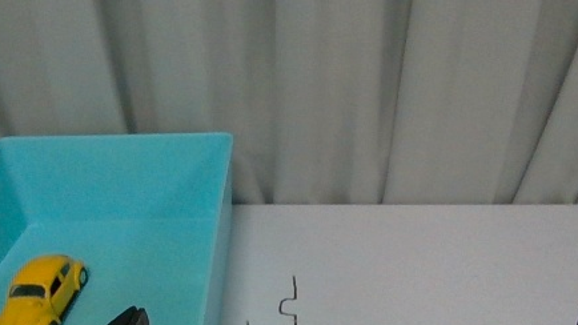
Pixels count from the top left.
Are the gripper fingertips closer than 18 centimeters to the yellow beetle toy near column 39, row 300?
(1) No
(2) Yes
(1)

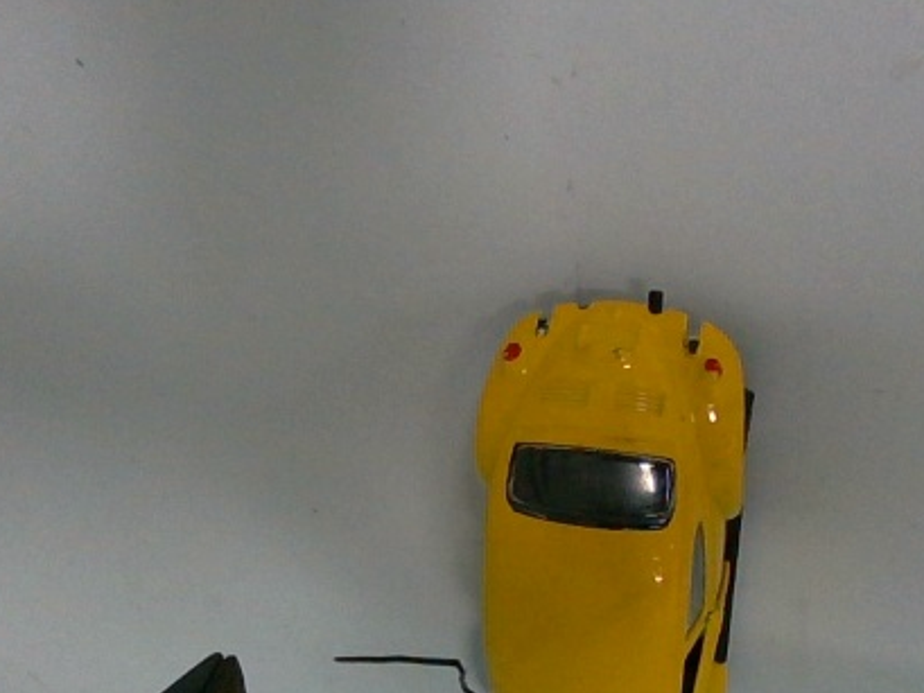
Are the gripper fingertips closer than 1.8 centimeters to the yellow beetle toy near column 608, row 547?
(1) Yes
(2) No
(2)

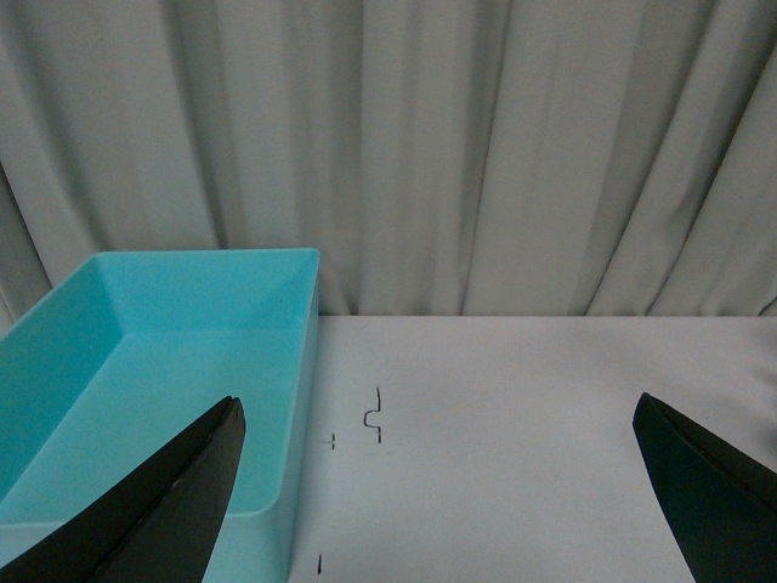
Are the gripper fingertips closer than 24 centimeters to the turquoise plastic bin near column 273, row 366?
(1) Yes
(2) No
(2)

